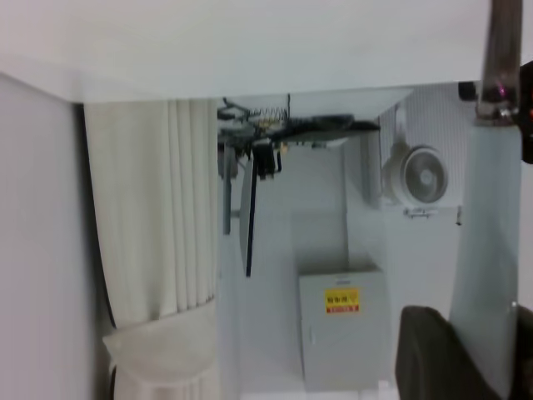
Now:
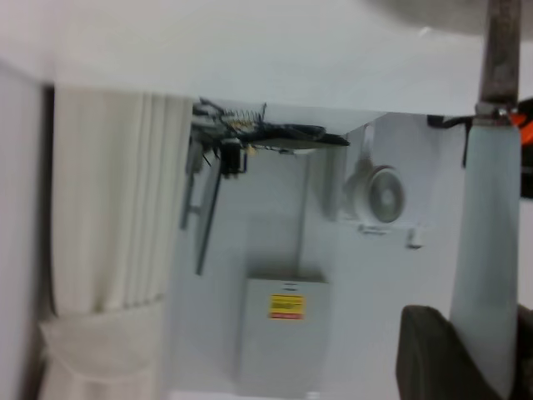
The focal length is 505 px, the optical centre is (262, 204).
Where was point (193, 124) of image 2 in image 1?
[222, 129]
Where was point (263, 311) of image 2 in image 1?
[319, 307]
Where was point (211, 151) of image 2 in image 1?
[244, 154]
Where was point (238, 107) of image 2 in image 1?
[263, 106]
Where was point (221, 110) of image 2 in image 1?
[247, 111]
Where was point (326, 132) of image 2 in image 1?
[355, 118]
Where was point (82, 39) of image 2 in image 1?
[101, 55]
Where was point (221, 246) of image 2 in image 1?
[267, 248]
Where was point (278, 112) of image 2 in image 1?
[303, 104]
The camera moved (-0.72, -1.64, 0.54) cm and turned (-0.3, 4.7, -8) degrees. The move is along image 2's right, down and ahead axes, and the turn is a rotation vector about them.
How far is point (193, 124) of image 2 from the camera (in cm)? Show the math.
Same point in image 1: (222, 129)
Lens distortion: small
With the camera's turn undone = (222, 129) rotated by (0.3, -4.7, 8) degrees = (191, 118)
Shift in y = 118 - 124 = -6 px, too small to triangulate
Estimated depth: about 179.0 cm
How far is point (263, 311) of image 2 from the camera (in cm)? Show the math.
Same point in image 1: (319, 307)
Lens distortion: small
With the camera's turn undone = (319, 307) rotated by (0.3, -4.7, 8) degrees = (263, 308)
Shift in y = 308 - 311 = -3 px, too small to triangulate
Estimated depth: about 363.2 cm
